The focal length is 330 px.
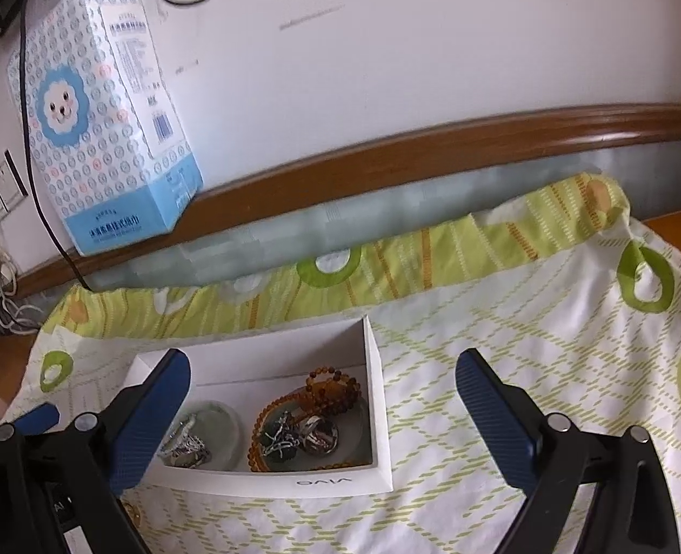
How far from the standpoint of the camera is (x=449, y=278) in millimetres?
264

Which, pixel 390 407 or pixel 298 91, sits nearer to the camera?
pixel 390 407

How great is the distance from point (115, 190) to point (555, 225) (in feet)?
1.287

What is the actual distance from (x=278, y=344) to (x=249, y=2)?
11.36 inches

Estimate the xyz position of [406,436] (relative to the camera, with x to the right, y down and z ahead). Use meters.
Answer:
(0.038, 0.092, 0.174)

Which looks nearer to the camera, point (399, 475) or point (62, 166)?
point (399, 475)

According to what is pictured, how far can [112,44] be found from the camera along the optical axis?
0.567ft

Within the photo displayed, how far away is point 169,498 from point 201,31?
0.383 meters

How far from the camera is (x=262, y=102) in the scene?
0.271 m

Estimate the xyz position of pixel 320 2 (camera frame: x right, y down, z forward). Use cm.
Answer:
(-1.4, -23.5, 21.4)

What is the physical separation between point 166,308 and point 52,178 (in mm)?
197

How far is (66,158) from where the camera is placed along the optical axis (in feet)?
0.712

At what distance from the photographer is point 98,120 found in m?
0.201

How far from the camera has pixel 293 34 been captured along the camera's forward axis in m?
0.233

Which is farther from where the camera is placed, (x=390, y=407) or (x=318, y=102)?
(x=318, y=102)

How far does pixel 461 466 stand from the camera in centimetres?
14.8

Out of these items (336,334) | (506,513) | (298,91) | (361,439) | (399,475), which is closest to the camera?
(506,513)

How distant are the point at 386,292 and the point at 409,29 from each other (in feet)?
0.763

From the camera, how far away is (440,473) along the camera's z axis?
0.149 m

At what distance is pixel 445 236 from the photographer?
287 millimetres

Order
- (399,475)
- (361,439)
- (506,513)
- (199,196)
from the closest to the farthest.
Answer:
(506,513) < (399,475) < (361,439) < (199,196)

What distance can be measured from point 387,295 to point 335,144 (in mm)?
145

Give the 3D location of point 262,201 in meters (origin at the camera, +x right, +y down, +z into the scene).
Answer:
(-0.072, -0.069, 0.295)
